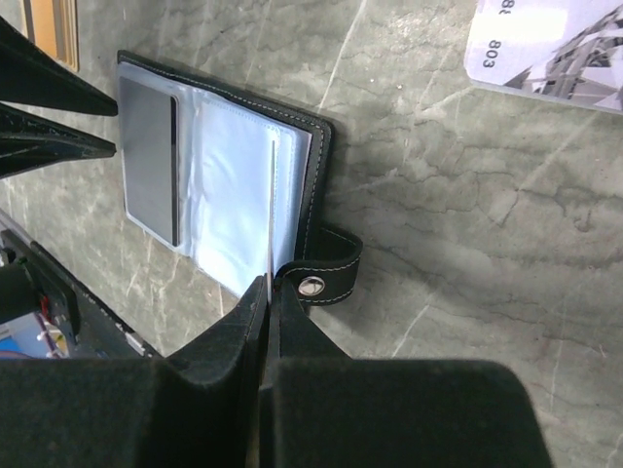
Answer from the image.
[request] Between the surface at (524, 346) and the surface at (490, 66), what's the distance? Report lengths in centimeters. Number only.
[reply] 8.6
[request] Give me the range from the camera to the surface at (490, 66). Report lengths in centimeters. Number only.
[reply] 10.9
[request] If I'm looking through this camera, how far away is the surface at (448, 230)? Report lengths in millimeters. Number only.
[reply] 143
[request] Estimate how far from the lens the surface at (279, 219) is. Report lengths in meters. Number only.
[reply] 0.174
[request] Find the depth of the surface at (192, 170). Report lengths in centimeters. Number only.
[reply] 20.9
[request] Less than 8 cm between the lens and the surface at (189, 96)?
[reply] no
